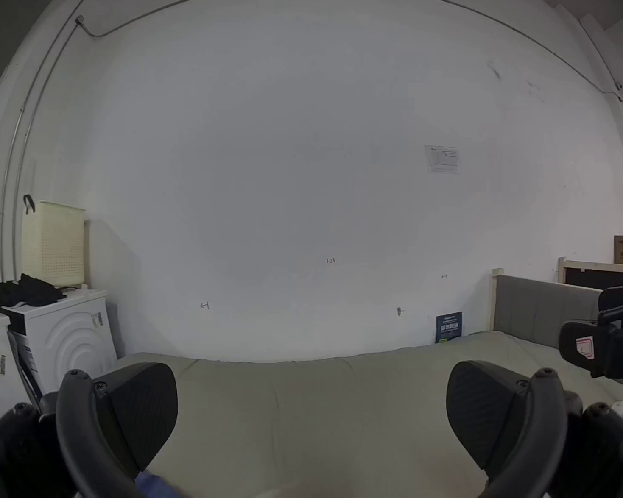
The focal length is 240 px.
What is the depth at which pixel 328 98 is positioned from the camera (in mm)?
1130

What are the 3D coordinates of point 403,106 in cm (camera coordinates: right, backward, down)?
(51.9, -114.5, -80.9)

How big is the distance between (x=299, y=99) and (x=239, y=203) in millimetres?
640

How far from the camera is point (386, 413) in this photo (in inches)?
24.26

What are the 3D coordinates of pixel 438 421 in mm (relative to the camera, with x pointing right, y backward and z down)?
(371, -524, 506)

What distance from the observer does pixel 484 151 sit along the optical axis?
115.5cm

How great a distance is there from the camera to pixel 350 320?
3.746 ft

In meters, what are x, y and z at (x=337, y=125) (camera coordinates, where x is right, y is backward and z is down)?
(0.132, -1.134, -0.639)

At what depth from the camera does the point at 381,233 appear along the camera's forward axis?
1146 millimetres

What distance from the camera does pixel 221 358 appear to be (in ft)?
3.677

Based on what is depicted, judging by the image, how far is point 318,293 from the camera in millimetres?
1137

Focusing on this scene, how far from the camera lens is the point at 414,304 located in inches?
45.46

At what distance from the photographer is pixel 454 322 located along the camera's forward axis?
1160 mm

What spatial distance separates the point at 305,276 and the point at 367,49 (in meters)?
1.420

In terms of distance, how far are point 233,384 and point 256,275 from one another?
513mm

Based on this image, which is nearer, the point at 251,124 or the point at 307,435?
the point at 307,435

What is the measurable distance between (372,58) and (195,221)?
1.395m

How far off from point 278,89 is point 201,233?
87.7cm

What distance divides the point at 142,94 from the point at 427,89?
1.809 m

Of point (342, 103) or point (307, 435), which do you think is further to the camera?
point (342, 103)

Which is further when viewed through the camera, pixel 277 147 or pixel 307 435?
pixel 277 147
